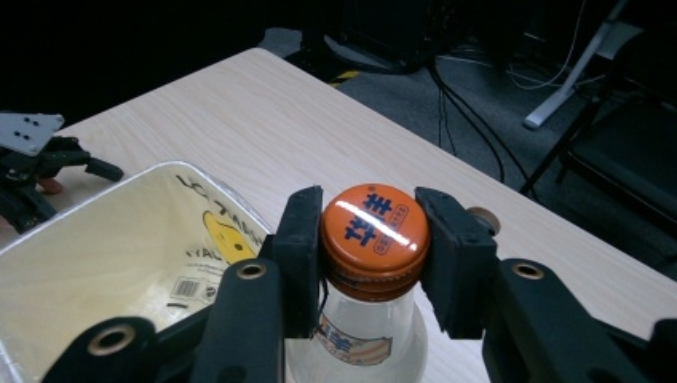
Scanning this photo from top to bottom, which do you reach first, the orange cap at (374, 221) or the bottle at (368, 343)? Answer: the orange cap
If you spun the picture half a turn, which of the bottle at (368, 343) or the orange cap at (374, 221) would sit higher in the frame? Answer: the bottle
